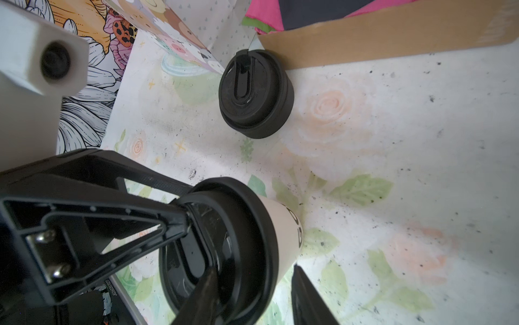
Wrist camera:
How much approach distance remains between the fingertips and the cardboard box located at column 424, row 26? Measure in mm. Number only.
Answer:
111
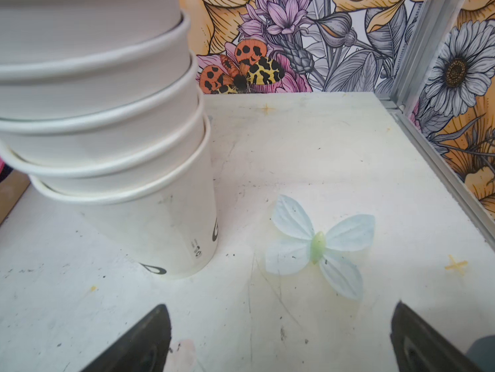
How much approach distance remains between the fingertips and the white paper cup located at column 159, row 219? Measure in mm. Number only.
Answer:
39
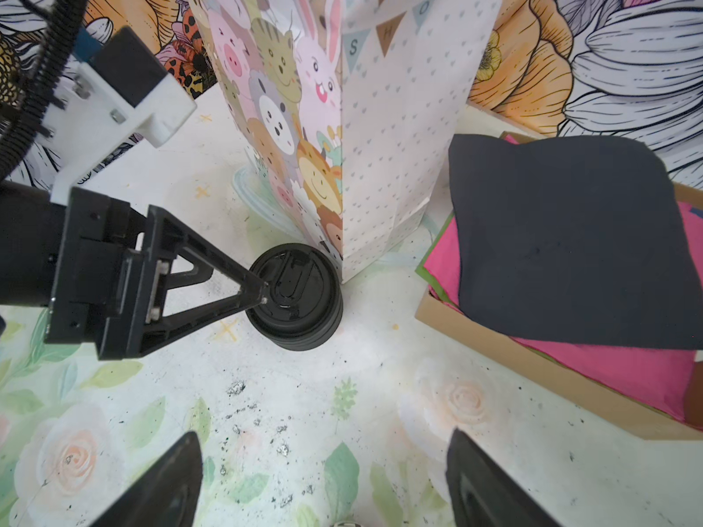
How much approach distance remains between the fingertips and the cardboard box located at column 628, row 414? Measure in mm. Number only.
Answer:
94
